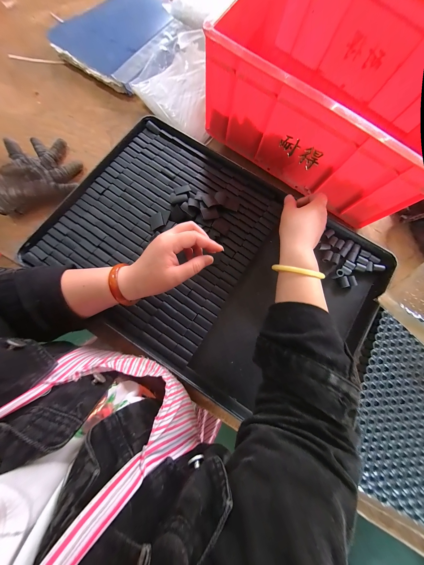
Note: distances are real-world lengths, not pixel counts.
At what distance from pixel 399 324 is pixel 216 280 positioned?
0.329 metres

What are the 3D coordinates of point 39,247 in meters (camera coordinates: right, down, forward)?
(-0.319, -0.065, 0.333)

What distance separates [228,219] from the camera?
0.347m

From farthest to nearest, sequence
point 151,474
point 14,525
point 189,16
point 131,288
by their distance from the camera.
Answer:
point 189,16
point 131,288
point 151,474
point 14,525

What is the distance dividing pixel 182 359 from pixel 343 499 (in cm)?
22.9

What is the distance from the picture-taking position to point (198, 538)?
12.3 centimetres

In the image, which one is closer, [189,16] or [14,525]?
[14,525]

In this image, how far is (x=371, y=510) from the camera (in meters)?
0.299

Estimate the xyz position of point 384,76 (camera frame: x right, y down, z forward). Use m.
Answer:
(0.352, -0.421, 0.367)

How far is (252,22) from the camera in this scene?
1.027 ft

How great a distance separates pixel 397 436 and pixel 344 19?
736 mm

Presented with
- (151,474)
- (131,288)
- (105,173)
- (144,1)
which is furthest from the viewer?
(144,1)

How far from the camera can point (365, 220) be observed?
35.5 centimetres

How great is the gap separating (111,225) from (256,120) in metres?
0.324

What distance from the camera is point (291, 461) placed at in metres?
0.144

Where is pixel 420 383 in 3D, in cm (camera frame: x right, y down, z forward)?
(34.6, 16.7, 29.8)

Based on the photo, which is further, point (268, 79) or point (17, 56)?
point (17, 56)

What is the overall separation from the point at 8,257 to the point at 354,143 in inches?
24.53

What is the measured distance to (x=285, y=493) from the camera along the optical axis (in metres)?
0.128

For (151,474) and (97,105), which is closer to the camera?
(151,474)

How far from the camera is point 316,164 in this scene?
1.047 feet

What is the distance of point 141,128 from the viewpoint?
387 mm

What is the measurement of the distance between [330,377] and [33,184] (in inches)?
22.46
